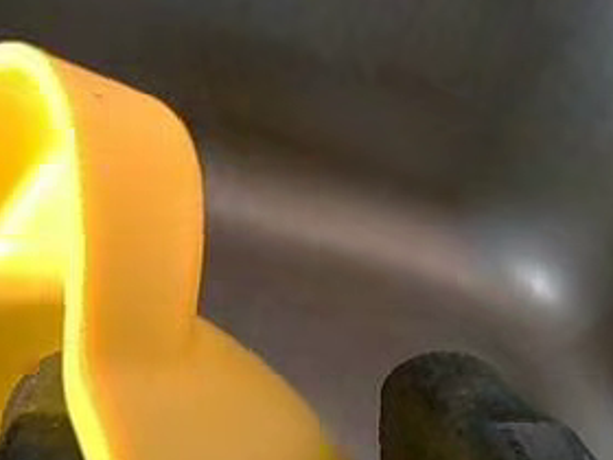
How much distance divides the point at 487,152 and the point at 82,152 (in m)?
0.24

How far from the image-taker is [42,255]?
131 mm

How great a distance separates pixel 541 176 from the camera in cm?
30.6

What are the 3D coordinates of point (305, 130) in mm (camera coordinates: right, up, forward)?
(-2, 34, 307)

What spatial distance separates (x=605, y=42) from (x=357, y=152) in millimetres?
83

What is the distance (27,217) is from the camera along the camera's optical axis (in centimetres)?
12.9

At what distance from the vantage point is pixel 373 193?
32.5 centimetres

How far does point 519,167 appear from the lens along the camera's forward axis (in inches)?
12.04

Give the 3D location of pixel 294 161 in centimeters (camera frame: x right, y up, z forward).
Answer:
(-0.6, 2.4, 31.9)

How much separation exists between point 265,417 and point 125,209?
2.4cm

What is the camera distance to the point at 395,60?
11.18 inches

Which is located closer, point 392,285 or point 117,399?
point 117,399

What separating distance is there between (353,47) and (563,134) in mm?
73

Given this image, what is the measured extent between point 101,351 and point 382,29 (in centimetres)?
21.8

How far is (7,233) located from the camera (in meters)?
0.13

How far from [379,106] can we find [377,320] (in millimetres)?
81

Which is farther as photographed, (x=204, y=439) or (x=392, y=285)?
(x=392, y=285)

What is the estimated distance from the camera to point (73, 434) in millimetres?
71

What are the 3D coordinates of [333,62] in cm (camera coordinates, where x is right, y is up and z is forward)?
(0.7, 5.2, 28.7)

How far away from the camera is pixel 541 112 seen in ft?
0.95
